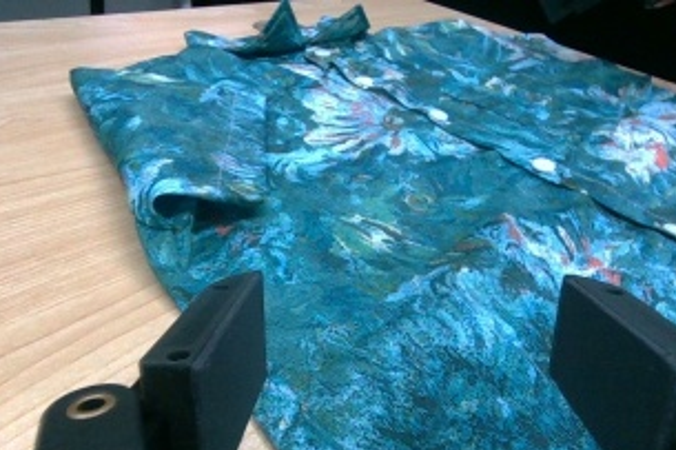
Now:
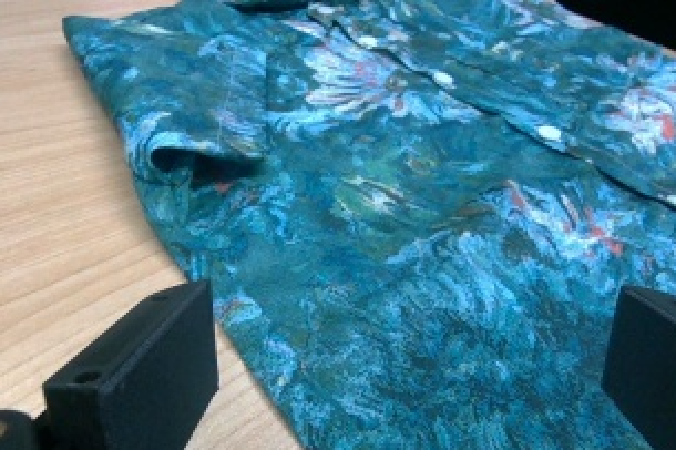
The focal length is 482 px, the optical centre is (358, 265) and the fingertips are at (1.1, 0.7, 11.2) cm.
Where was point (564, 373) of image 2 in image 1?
[566, 408]
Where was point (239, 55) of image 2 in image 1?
[239, 99]
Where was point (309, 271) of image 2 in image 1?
[309, 311]
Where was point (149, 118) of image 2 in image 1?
[152, 165]
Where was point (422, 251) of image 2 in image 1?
[421, 288]
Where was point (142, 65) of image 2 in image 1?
[146, 113]
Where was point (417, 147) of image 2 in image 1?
[414, 184]
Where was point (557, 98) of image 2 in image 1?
[550, 131]
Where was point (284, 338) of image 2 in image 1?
[285, 380]
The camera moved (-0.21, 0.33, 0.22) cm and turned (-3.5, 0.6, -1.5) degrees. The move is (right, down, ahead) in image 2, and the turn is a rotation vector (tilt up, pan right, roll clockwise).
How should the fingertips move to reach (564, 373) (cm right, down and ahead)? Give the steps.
In image 1: (566, 408)
Lens distortion: small, but the point shifts too little to triangulate reliably
Estimated depth ≈ 14.7 cm
Right of the camera = (x − centre x) × depth ÷ focal length = (564 − 358) × 14.7 ÷ 482 = 6.3 cm
Down from the camera = (y − centre y) × depth ÷ focal length = (373 − 265) × 14.7 ÷ 482 = 3.3 cm
Offset = (right, down, depth) − fingertips = (6.3, 3.3, 14.7) − (1.1, 0.7, 11.2) = (5.2, 2.6, 3.5) cm
Between the fingers? no
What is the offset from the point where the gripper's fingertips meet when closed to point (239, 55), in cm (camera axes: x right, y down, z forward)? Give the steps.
In image 1: (239, 99)
Lens distortion: small
Corrected for the turn = (239, 99) rotated by (3.5, -0.6, 1.5) degrees = (236, 62)
Parallax in y = 62 − 55 = 7 px, too small to triangulate
Estimated depth ≈ 27.5 cm
Right of the camera ≈ -6.9 cm
Down from the camera ≈ -12.1 cm
Offset = (right, down, depth) − fingertips = (-6.9, -12.1, 27.5) − (1.1, 0.7, 11.2) = (-8.0, -12.8, 16.3) cm
Between the fingers? no
